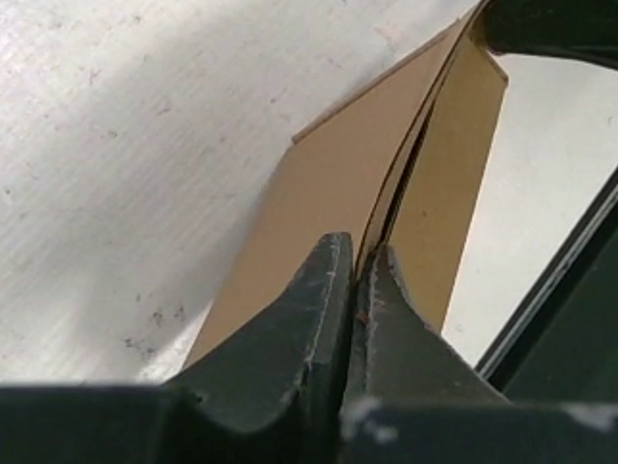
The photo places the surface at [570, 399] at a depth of 33.5 centimeters.
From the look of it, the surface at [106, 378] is 25.9 centimeters from the camera.
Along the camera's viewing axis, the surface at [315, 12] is 27.5 centimeters out.
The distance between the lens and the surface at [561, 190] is 32.7 centimeters.
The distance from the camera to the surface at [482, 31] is 20.7 centimeters.
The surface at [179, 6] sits 25.6 centimeters from the camera.
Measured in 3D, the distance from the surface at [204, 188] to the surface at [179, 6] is 6.3 centimeters.
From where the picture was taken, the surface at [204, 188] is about 26.5 centimeters away.
